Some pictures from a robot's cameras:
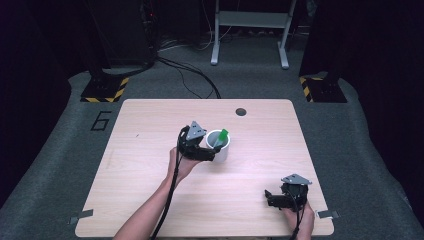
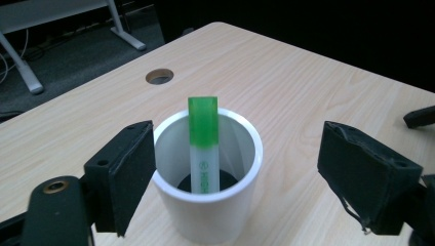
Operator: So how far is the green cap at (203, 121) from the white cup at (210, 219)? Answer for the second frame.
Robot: 7.3 cm
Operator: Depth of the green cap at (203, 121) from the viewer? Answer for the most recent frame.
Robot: 17.8 cm
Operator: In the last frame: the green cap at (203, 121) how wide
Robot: 2.3 cm
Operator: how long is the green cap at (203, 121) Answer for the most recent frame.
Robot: 4.1 cm
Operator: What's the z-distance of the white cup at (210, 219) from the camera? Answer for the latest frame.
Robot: 15.7 cm
